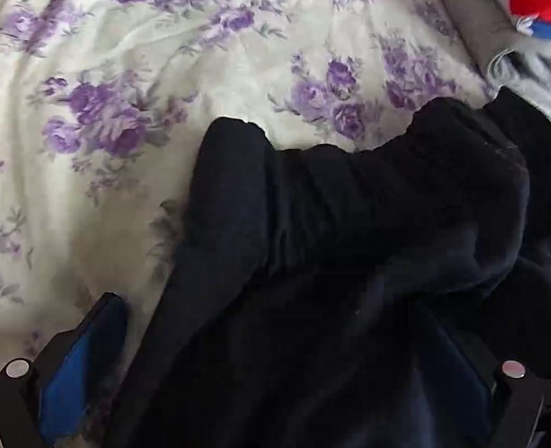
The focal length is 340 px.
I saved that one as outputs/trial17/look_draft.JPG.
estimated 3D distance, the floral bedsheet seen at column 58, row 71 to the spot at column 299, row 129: 10.5 centimetres
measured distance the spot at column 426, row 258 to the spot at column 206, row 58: 11.4 centimetres
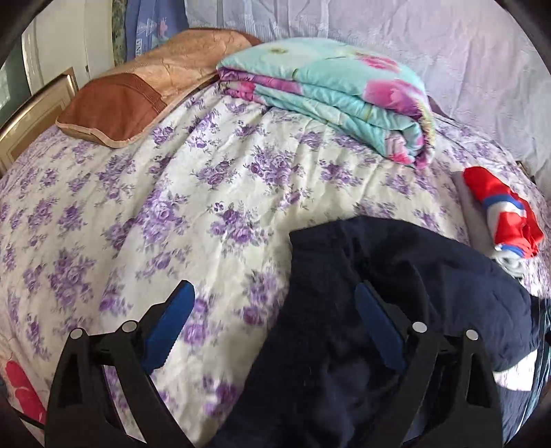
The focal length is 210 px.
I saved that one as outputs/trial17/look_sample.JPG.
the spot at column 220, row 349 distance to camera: 14.6 centimetres
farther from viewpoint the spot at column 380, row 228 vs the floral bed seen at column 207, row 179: the floral bed seen at column 207, row 179
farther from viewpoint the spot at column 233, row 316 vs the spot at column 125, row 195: the spot at column 125, row 195
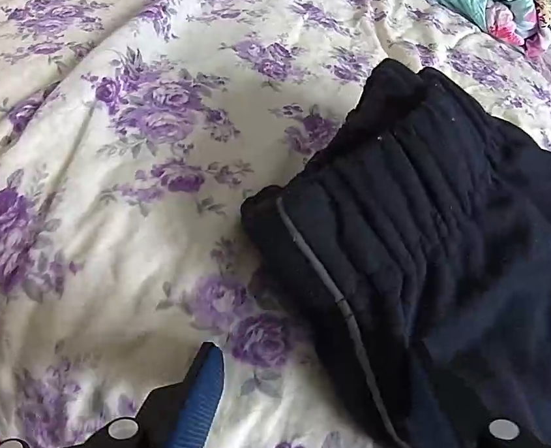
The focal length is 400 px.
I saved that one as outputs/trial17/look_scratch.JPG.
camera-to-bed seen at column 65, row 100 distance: 15.8 centimetres
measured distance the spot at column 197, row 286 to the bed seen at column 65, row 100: 10.6 centimetres
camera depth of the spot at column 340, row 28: 30.0 centimetres
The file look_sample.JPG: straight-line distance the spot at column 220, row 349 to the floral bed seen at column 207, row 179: 18.2 centimetres
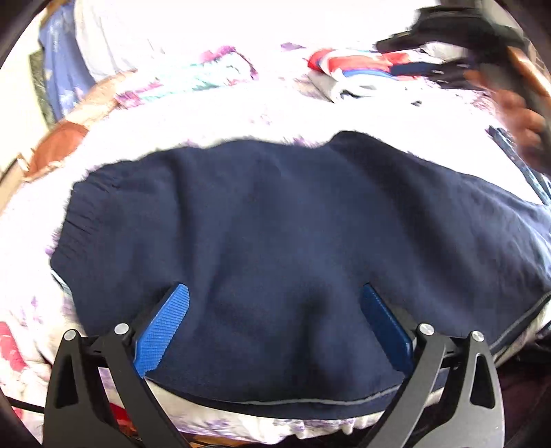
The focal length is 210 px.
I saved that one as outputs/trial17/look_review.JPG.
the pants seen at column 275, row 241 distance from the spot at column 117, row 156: 31.8 centimetres
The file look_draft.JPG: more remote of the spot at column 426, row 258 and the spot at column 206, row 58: the spot at column 206, row 58
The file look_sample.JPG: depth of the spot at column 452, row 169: 35.8 centimetres
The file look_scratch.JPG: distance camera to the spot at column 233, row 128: 18.8 centimetres
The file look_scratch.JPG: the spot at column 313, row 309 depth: 12.5 centimetres
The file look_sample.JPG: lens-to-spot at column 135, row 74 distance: 24.8 centimetres
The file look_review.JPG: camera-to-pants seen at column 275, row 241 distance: 13.8 centimetres
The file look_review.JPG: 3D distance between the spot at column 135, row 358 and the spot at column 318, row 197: 15.5 centimetres
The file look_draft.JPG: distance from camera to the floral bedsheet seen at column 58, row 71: 11.0 centimetres
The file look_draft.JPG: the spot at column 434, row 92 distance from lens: 17.7 centimetres
